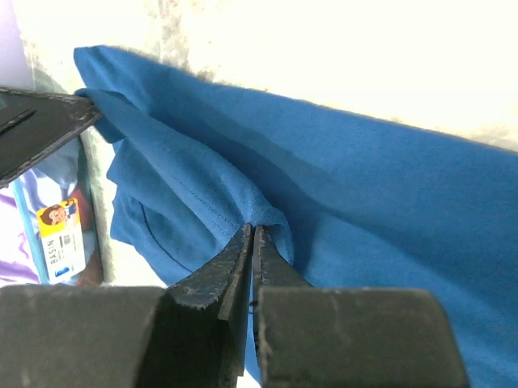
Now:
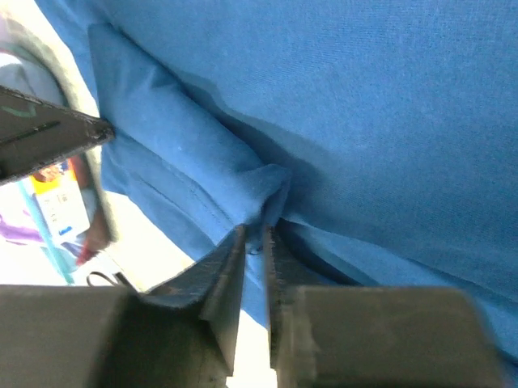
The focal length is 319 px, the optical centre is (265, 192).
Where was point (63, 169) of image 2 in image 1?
[70, 212]
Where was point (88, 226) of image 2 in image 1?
[84, 267]
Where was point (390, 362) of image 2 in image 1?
on the gripper
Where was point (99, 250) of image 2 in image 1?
hidden
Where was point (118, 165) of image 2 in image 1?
[134, 221]
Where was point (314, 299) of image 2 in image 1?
on the gripper
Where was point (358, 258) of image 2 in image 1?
hidden
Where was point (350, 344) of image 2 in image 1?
on the gripper
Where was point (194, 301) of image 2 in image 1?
on the gripper
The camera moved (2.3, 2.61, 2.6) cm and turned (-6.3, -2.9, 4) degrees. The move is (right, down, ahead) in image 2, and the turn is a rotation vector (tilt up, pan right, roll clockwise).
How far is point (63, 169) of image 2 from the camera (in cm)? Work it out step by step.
Match in image 1: (70, 212)
Lens distortion: small
Without the rotation = (70, 212) rotated by (6.3, 2.9, -4) degrees = (93, 189)
Shift in x = 93 − 63 = 30 px
Pixels from centre = 93 − 265 = -172 px
Depth = (focal length × move right − pixels from centre × move ahead) ÷ shift = (319 × 2.3 − (-172) × 2.6) ÷ 30 = (733.7 − (-447.2)) ÷ 30 = 1180.9 ÷ 30 = 39.4 cm
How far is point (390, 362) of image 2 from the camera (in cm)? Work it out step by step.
Match in image 1: it moves with the camera, so can't triangulate
Estimated depth ≈ 2.9 cm
